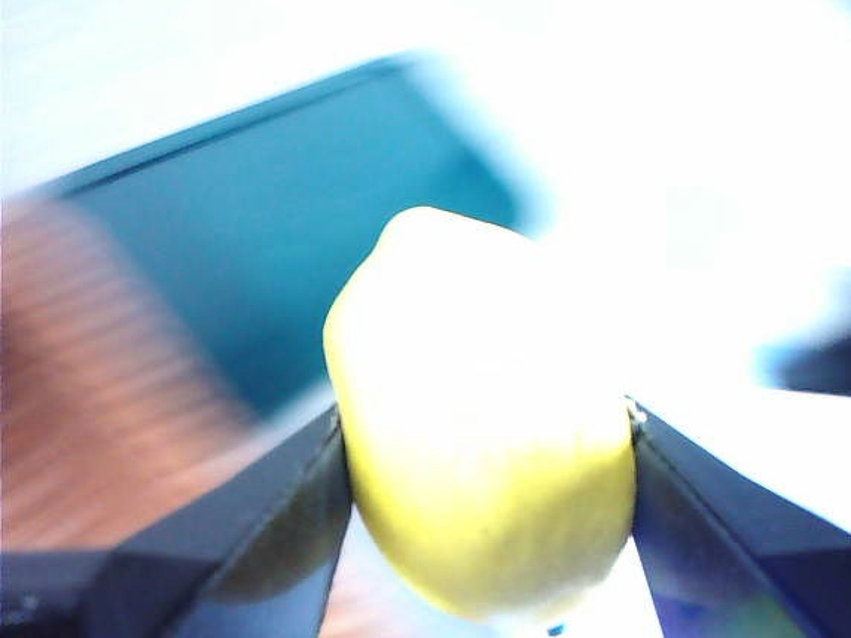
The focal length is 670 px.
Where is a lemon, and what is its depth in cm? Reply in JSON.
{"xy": [485, 476], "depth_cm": 10.0}
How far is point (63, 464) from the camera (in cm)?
28.2
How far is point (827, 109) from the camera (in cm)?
66.0
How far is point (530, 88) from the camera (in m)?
0.510
